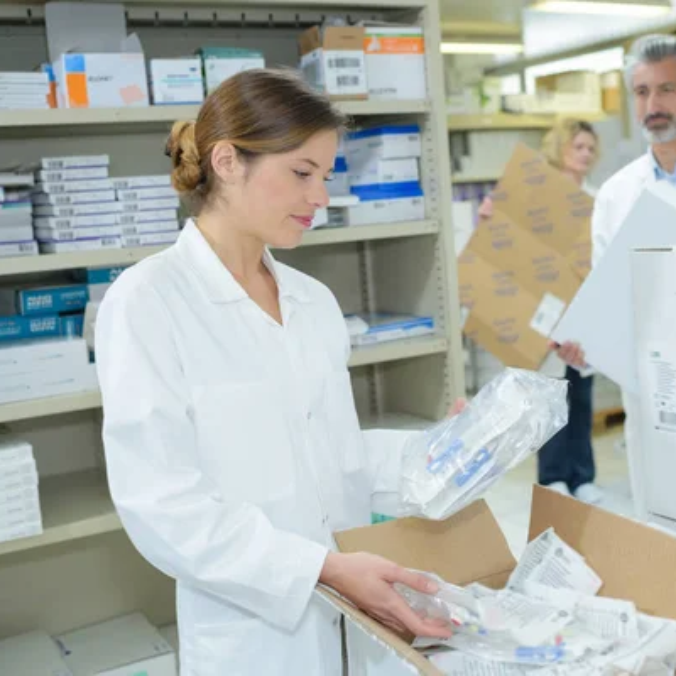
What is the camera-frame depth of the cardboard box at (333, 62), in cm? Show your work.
Edge pixels: (332, 25), (333, 98)
Actual size across the line of sight ~ 20.0 cm
Apparent size = sqrt((333 - 332)**2 + (98 - 25)**2) = 73 px
Focal length ~ 930 px
Distance from the camera = focal length * actual size / apparent size = 930 * 20.0 / 73 = 254.8 cm
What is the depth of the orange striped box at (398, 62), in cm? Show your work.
Edge pixels: (395, 26), (396, 99)
Actual size across the line of sight ~ 20.6 cm
Apparent size = sqrt((396 - 395)**2 + (99 - 26)**2) = 73 px
Distance from the camera = focal length * actual size / apparent size = 930 * 20.6 / 73 = 262.4 cm
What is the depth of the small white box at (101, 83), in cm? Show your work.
Edge pixels: (54, 80), (148, 79)
Actual size across the line of sight ~ 22.7 cm
Apparent size = sqrt((148 - 54)**2 + (80 - 79)**2) = 94 px
Distance from the camera = focal length * actual size / apparent size = 930 * 22.7 / 94 = 224.6 cm
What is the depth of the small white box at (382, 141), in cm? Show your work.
Edge pixels: (344, 146), (420, 140)
Actual size across the line of sight ~ 22.1 cm
Apparent size = sqrt((420 - 344)**2 + (146 - 140)**2) = 76 px
Distance from the camera = focal length * actual size / apparent size = 930 * 22.1 / 76 = 270.4 cm
